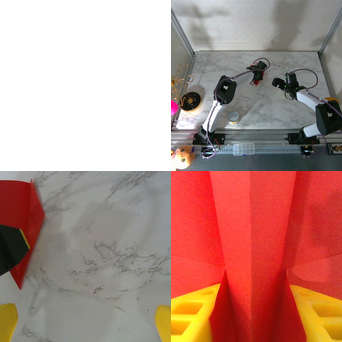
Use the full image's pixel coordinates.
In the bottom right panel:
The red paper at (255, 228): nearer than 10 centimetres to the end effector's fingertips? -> Yes.
